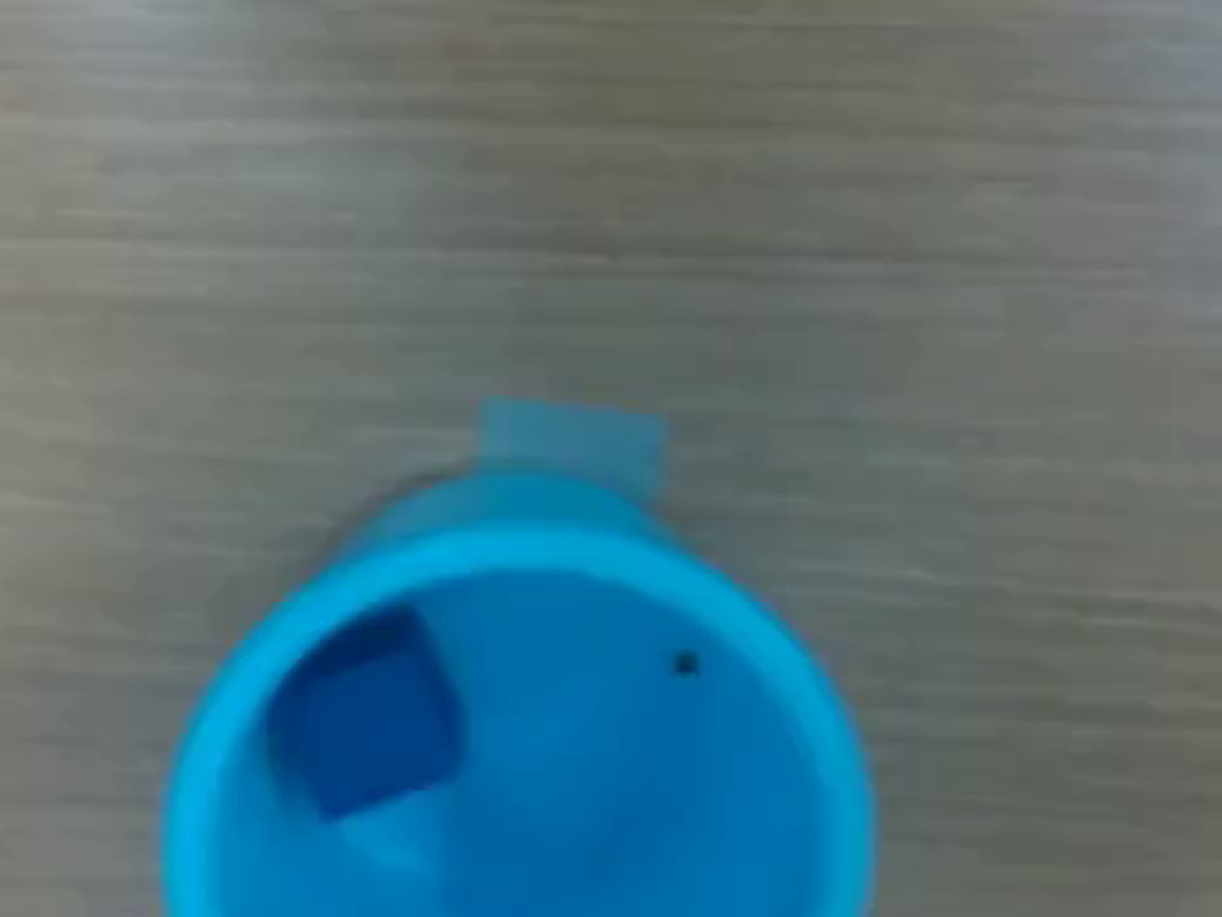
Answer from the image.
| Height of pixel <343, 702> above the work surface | 2.9 centimeters |
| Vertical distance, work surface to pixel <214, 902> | 6.6 centimeters |
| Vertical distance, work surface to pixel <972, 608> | 0.0 centimeters |
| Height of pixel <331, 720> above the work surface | 3.0 centimeters |
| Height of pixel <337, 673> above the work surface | 2.7 centimeters |
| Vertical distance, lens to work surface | 25.6 centimeters |
